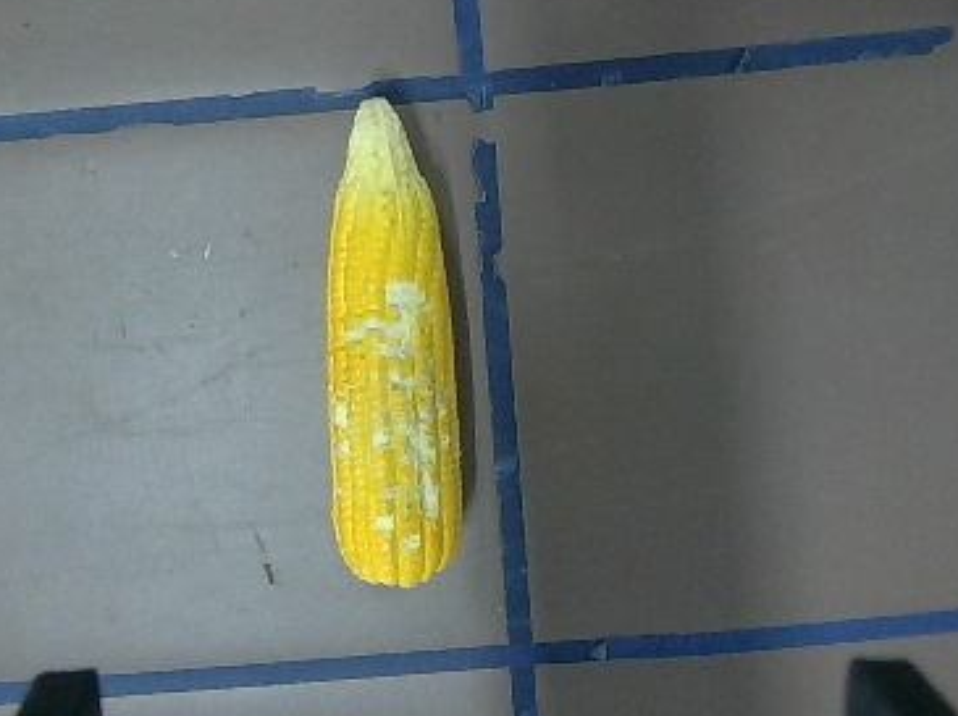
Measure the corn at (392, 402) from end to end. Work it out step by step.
Real span: about 17.9 cm
Edge pixels: (378, 100), (401, 585)
Span in the image = sqrt((401 - 378)^2 + (585 - 100)^2) = 486 px
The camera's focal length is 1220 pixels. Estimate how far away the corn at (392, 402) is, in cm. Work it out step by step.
Depth = focal length * real span / span in the image = 1220 * 17.9 / 486 = 44.9 cm
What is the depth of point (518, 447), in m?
0.491
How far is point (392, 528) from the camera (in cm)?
44.1
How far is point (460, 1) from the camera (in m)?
0.465
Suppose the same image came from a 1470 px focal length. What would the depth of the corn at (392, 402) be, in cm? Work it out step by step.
Depth = focal length * real span / span in the image = 1470 * 17.9 / 486 = 54.1 cm
